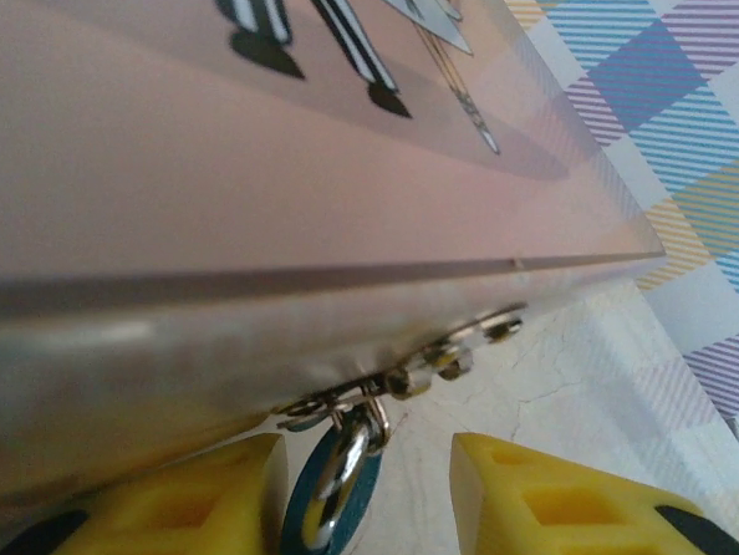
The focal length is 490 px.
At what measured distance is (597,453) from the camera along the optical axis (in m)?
0.252

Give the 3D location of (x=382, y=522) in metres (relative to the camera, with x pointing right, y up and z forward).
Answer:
(0.004, -0.066, 0.131)

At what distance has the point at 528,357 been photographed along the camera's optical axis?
0.248 meters

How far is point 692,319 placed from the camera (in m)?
0.582

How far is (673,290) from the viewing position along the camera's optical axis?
0.585 m

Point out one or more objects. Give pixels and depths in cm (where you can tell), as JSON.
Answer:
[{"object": "padlock", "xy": [332, 479], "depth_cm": 7.4}, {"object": "pink tin", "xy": [223, 161]}, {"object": "metal clasp", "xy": [453, 354]}]

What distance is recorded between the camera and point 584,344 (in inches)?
12.61

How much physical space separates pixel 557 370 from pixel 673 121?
43.5cm

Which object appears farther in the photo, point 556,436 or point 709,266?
point 709,266

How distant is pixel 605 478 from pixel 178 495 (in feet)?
0.203

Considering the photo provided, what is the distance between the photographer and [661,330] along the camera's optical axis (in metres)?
0.525

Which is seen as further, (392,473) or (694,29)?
(694,29)

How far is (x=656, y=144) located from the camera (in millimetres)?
563

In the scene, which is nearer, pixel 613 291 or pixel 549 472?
pixel 549 472

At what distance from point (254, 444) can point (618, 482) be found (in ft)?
0.187

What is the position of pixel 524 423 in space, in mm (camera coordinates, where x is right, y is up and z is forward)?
(67, -63, 213)

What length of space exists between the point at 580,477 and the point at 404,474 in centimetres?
8.3

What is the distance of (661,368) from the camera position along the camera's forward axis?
438 millimetres
